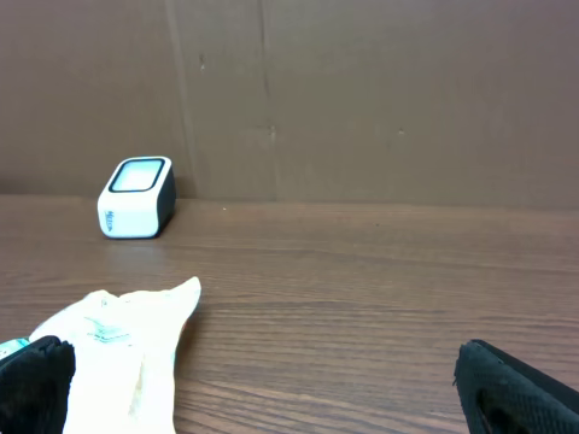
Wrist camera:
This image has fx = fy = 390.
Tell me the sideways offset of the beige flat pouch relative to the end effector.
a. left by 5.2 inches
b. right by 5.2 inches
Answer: a
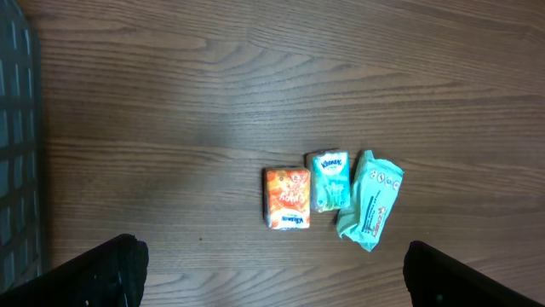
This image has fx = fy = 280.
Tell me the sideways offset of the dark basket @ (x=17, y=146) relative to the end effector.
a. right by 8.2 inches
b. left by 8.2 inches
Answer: b
